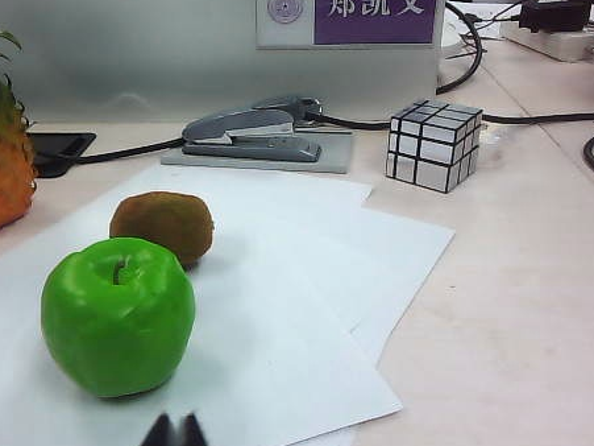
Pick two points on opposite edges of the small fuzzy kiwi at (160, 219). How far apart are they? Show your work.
True size ~ 6.7 cm
Edges: (120, 202), (210, 241)
Size in pixels = sqrt((210 - 120)**2 + (241 - 202)**2) = 98 px
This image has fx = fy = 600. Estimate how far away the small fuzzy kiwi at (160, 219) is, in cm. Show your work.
Depth = focal length * true size / size in pixels = 600 * 6.7 / 98 = 41.0 cm
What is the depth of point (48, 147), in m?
0.632
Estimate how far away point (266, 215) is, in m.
0.483
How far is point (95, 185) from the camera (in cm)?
55.2
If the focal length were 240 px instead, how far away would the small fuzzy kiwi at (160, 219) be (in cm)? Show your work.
Depth = focal length * true size / size in pixels = 240 * 6.7 / 98 = 16.4 cm
